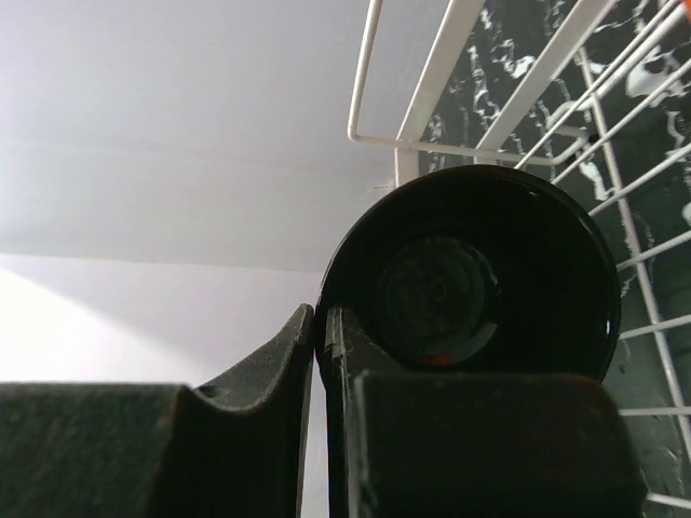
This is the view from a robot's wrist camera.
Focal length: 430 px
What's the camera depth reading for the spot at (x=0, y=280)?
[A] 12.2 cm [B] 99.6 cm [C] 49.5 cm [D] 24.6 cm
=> [B]
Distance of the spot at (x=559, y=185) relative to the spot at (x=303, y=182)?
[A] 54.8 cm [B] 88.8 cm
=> [A]
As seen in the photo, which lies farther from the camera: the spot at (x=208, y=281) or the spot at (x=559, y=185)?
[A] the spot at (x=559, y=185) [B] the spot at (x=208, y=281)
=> [B]
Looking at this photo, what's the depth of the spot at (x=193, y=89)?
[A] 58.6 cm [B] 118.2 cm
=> [A]
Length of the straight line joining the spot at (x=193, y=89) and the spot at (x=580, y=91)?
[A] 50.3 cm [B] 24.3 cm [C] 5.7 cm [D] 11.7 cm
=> [A]
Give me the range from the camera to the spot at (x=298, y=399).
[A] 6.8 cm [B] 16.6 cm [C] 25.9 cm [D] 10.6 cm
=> [D]
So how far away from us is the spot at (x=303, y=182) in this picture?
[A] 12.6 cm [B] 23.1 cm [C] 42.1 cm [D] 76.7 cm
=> [D]
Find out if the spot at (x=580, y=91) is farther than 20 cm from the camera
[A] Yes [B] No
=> [A]
